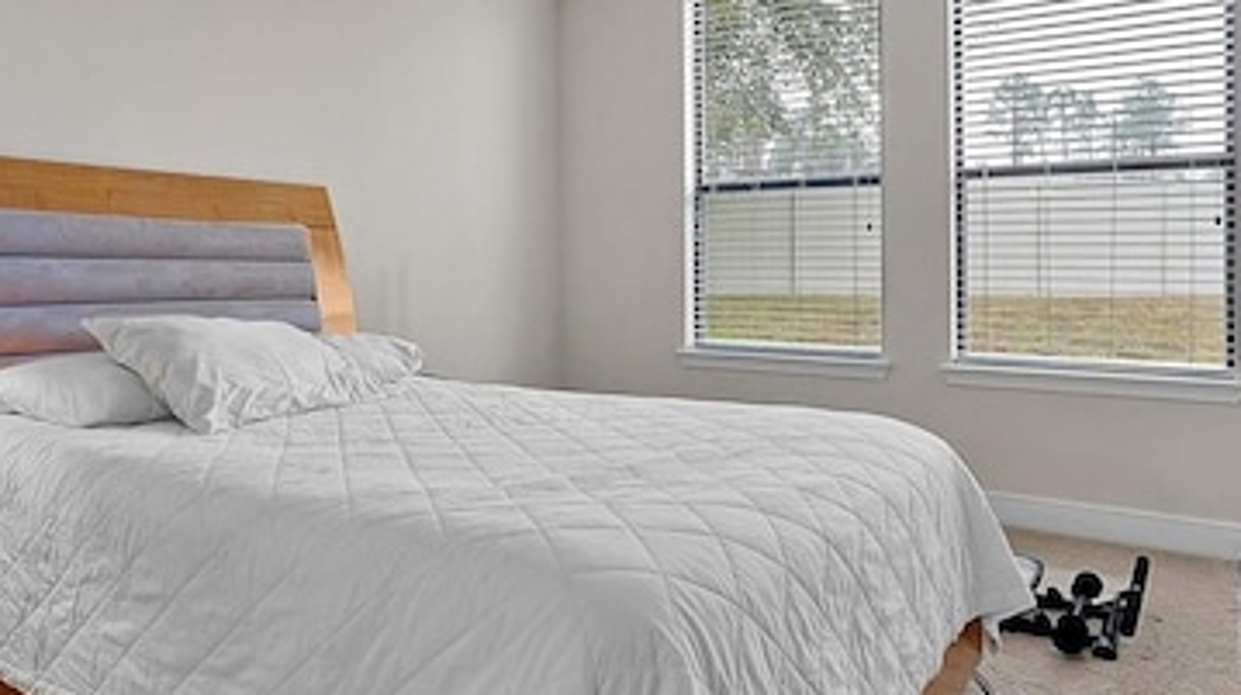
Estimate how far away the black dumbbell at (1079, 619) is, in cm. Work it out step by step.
Opposite edges: (1084, 570), (1083, 653)
True size: about 22.7 cm
Size in pixels = sqrt((1084 - 1083)^2 + (653 - 570)^2) = 83 px
Focal length: about 990 px
Depth = focal length * true size / size in pixels = 990 * 22.7 / 83 = 270.8 cm
